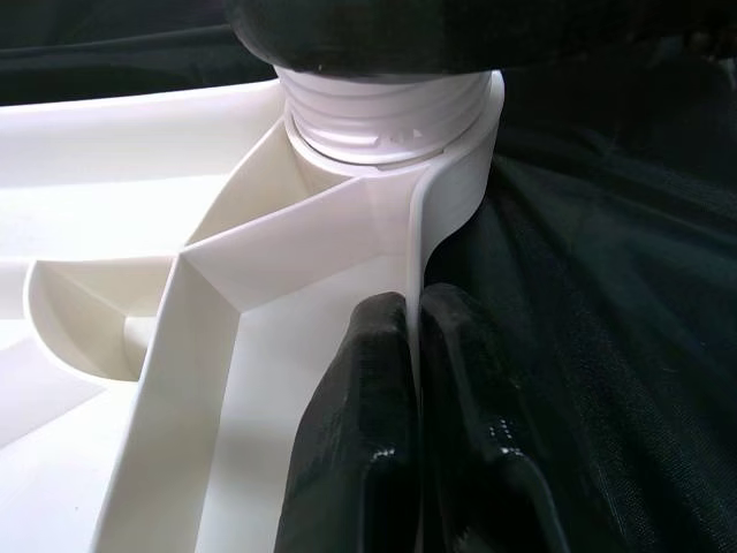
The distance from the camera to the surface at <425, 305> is 8.4 centimeters.
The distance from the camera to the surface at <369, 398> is 6.1 centimeters.
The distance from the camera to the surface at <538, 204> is 15.4 centimeters.
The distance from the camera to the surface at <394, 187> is 12.1 centimeters.
